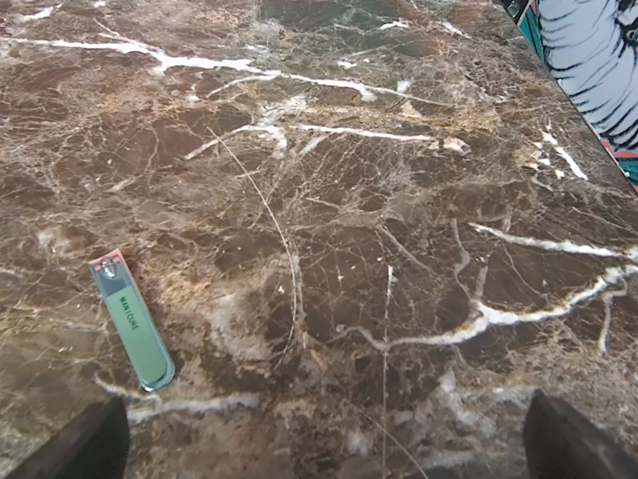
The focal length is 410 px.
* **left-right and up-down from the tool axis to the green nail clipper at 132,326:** Left: 0.077 metres and down: 0.033 metres.
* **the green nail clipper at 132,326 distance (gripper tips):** 0.104 metres.
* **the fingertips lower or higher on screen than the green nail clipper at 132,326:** Lower.
